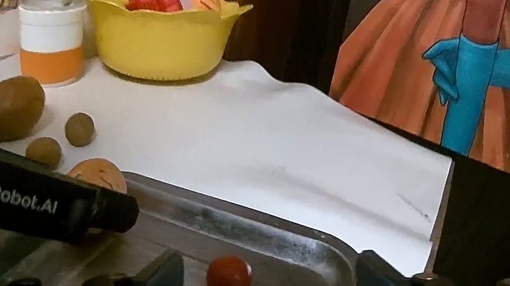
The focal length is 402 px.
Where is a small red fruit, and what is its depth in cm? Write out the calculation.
Position in the image: (229, 277)
Edge pixels: (205, 280), (252, 280)
Size in the image = 252 − 205 = 47 px
Actual size ≈ 2.4 cm
Depth = focal length × actual size ÷ size in the image = 402 × 2.4 ÷ 47 = 20.5 cm
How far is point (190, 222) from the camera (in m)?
0.256
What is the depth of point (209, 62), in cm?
48.5
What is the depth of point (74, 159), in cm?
30.1
